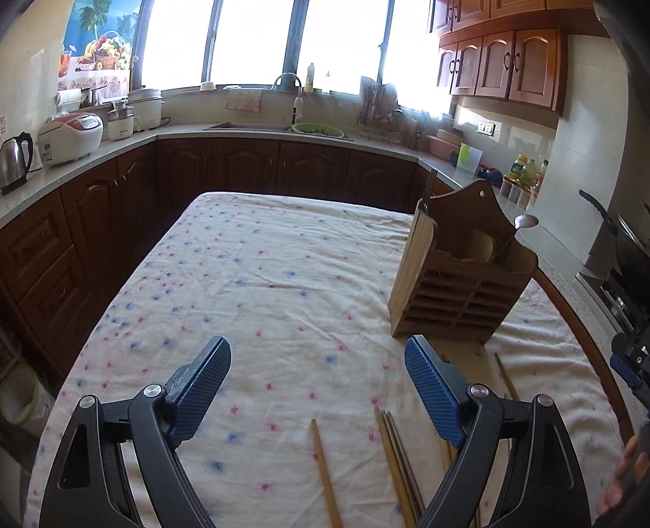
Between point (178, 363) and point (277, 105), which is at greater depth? point (277, 105)
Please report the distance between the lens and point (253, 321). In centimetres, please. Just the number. 26.5
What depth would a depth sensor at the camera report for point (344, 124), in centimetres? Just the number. 157.0
